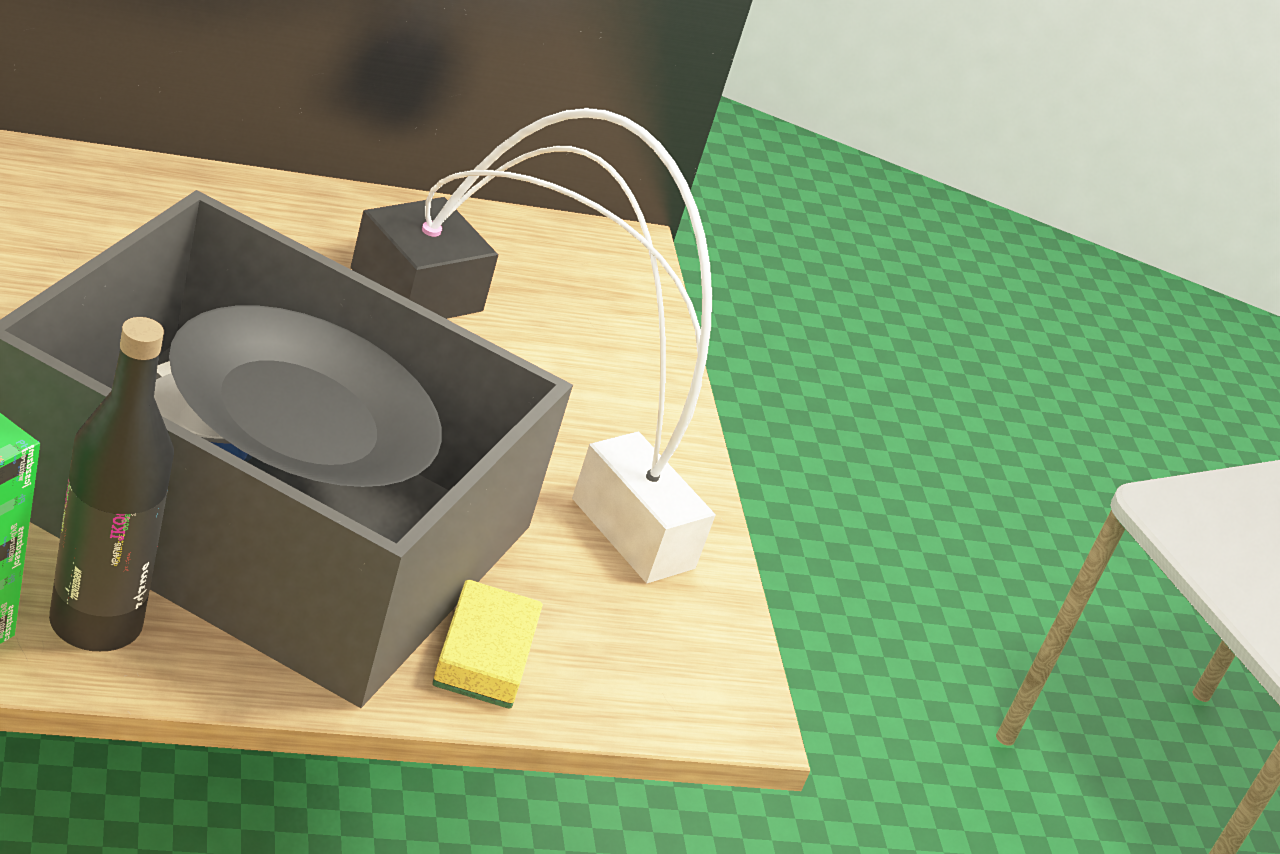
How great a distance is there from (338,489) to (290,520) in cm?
26.8

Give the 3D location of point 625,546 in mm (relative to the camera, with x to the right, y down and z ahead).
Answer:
(-13, 110, 2085)

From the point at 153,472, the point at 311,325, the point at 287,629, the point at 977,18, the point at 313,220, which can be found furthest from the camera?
the point at 977,18

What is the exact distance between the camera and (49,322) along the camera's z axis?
1.911 m

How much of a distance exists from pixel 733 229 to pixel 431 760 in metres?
2.340

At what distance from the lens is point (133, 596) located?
5.936 ft

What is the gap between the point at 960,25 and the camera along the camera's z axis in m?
4.251

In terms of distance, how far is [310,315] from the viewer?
207.0 cm

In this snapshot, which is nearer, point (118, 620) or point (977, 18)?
point (118, 620)

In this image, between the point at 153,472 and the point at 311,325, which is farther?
the point at 311,325

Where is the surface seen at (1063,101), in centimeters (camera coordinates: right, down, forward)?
(79.9, -61.4, 427.1)

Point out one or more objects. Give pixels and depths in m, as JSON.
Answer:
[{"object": "plate", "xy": [305, 395], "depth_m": 1.959}, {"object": "bottle", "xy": [114, 504], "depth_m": 1.735}]

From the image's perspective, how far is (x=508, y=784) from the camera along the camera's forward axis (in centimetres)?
289.7

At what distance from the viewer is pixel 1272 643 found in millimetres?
2777

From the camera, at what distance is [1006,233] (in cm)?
434.5

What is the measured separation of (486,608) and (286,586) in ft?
0.636

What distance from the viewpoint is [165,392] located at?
6.518 ft

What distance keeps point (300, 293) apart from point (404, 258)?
20.6cm
